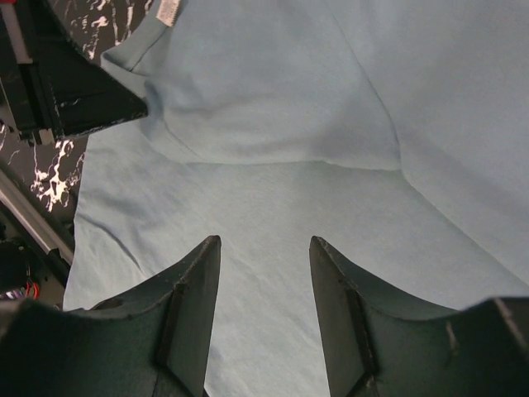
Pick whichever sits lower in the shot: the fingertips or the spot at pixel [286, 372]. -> The spot at pixel [286, 372].
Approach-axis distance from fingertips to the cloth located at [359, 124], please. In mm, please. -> About 107 mm.
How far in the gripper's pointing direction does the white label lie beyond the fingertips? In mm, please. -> About 226 mm.
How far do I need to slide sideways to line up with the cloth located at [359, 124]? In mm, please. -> Right: 66 mm.
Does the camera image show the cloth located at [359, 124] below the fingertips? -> No.
